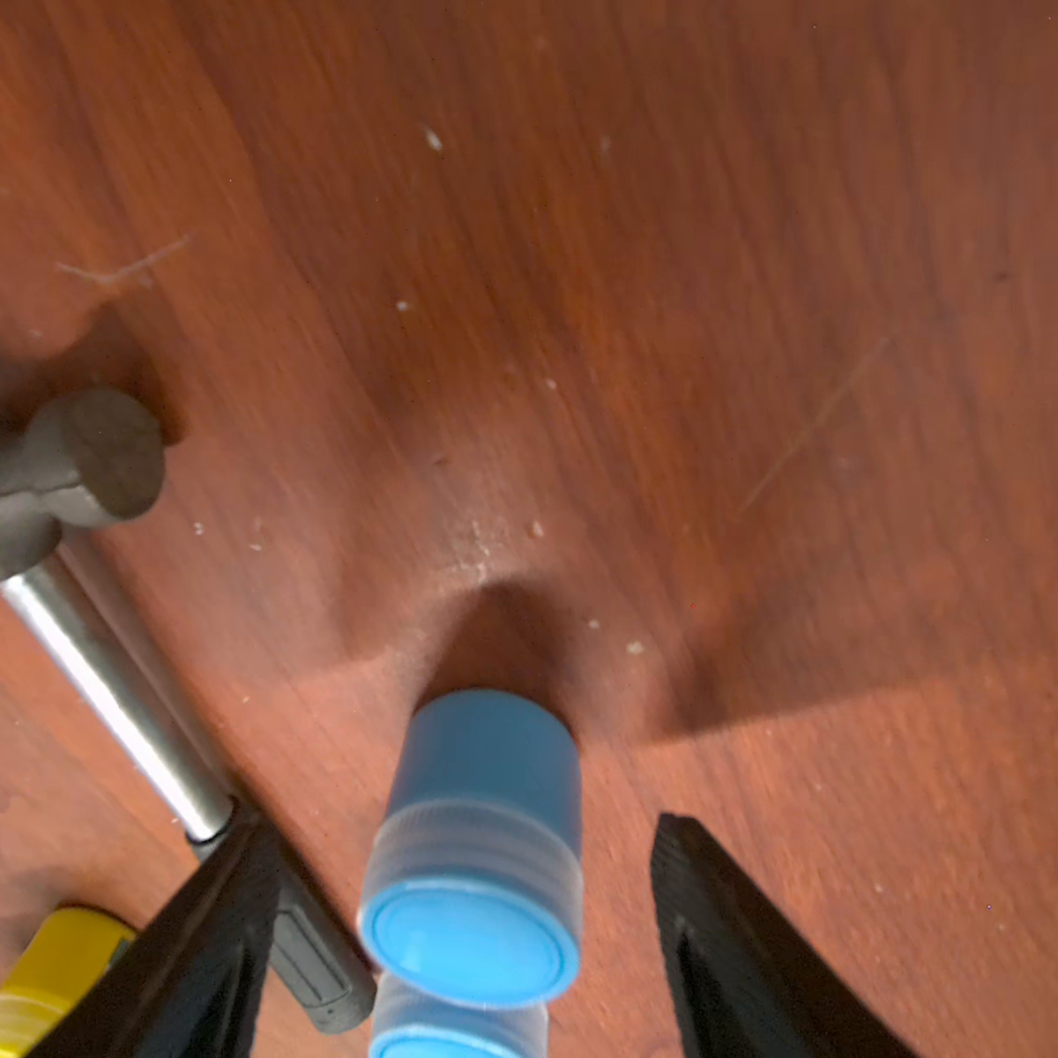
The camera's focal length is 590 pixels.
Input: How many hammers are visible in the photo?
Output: One hammer is visible in the photo.
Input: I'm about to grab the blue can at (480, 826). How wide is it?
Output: approximately 30 millimetres
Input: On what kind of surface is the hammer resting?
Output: The hammer is resting on a reddish-brown wooden surface.
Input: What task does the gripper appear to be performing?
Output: The gripper appears to be positioning itself to grasp a blue cylindrical object.
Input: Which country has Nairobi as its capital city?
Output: Kenya has Nairobi as its capital city.
